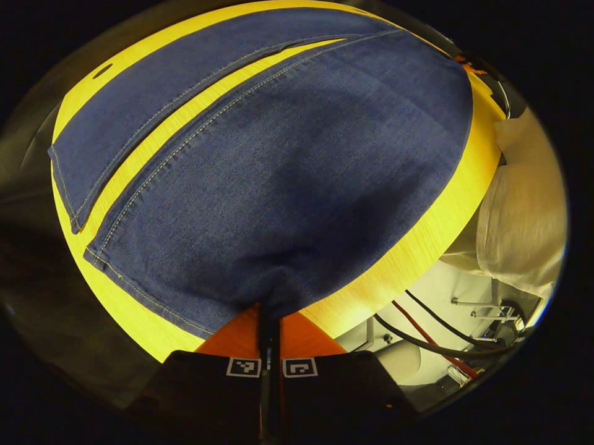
If I'm looking through this camera, how far away is the jeans seen at (272, 167) (centimeters)? -> 12.2 cm.
How far away does point (250, 289) sit from the point where this was shot (centimeters)? -> 12.5 cm.
Estimate the true distance between the jeans seen at (272, 167) and point (410, 201). (in centimeters) -> 10.2 cm.
Quick one: point (433, 296) or point (375, 103), which is farther out from the camera? -> Point (433, 296).
Compute the depth of point (410, 201) in camera coordinates. (in centimeters) -> 12.9 cm.
Judging from the image, how far is point (156, 214) from point (433, 296) (centimeters)? -> 102.8 cm.
